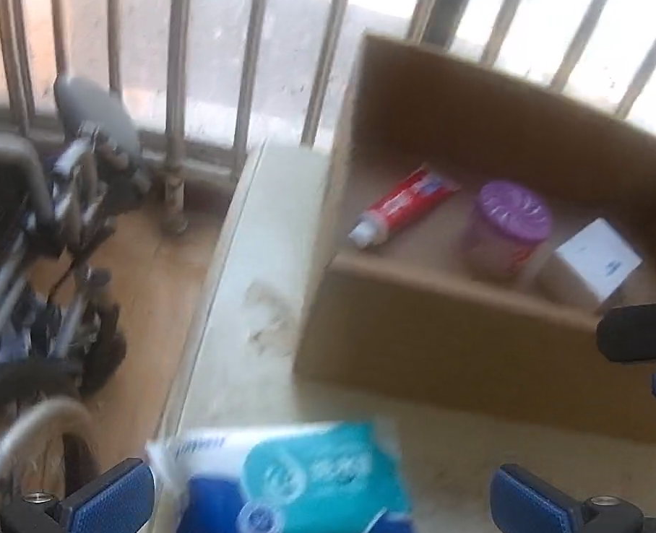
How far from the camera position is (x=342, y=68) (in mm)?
866

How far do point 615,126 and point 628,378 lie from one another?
0.870 feet

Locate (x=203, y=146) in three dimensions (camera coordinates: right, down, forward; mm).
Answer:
(-232, -231, 987)

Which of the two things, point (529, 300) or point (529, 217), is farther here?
point (529, 217)

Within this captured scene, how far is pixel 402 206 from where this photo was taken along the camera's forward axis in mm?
435

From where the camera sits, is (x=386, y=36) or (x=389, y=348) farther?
(x=386, y=36)

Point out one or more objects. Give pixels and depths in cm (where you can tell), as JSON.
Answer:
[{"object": "red toothpaste tube", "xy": [405, 206], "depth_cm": 43.5}, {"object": "cardboard box", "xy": [463, 334], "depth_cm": 27.5}, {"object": "purple-lidded air freshener", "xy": [510, 225], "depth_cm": 39.3}, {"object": "pale table", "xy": [459, 480]}, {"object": "white box", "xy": [599, 260]}]

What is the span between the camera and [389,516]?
0.24 metres

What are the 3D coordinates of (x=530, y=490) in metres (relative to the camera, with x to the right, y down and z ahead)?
(0.045, 0.048, 0.105)

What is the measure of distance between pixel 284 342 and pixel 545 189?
0.32 m

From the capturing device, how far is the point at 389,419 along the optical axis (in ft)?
1.07

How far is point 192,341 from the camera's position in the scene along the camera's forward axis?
325 mm

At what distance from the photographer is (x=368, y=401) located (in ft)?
1.09

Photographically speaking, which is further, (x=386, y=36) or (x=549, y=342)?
(x=386, y=36)

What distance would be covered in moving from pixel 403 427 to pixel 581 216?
0.31m

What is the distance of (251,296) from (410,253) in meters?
0.13

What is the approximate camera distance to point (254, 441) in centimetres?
24.0

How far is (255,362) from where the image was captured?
1.073 ft
